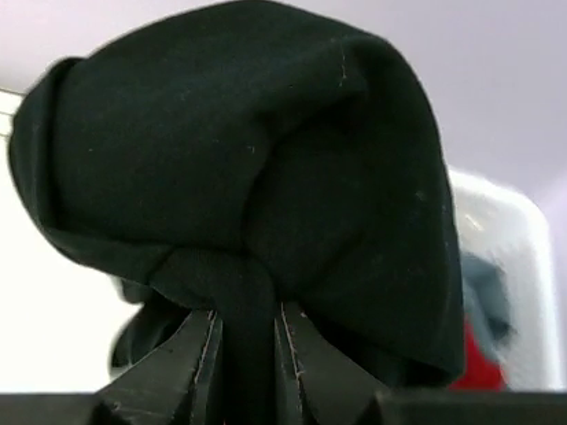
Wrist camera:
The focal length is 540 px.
The estimated depth of the black t-shirt @ [240, 135] from the camera is 11.8 cm.
The scene depth at the spot at [369, 103] is 13.2 cm.
The spot at [239, 199] has a depth from the camera of 12.0 cm.
The segment joining the spot at [234, 124] and the black t-shirt @ [240, 135] has a length of 0.3 cm.
The difference in camera distance, the spot at [446, 17] minus the spot at [234, 124], is 32.1 cm.
In this image, the depth of the spot at [499, 15] is roughly 43.2 cm.
From the viewpoint of this photo, the spot at [18, 95] is 58.3 cm away.
The spot at [3, 10] sits 47.0 cm from the camera.
